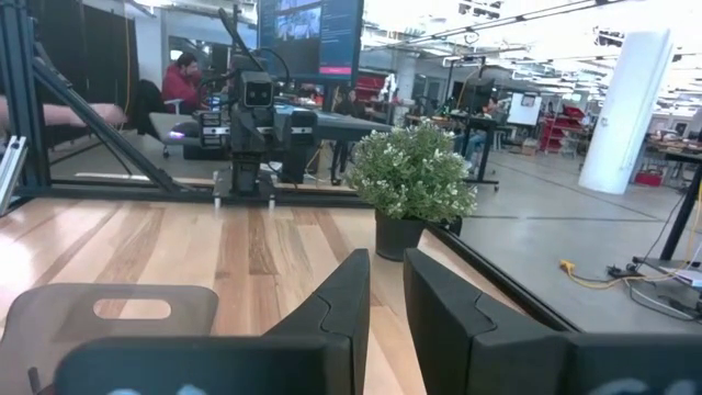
<question>what is distance of the white pillar @ (644, 60) to the camera
Use feet. Leave out the unit.</question>
<answer>14.9</answer>
<question>The white pillar @ (644, 60) length? Use feet. Leave out the unit.</question>
<answer>6.9</answer>
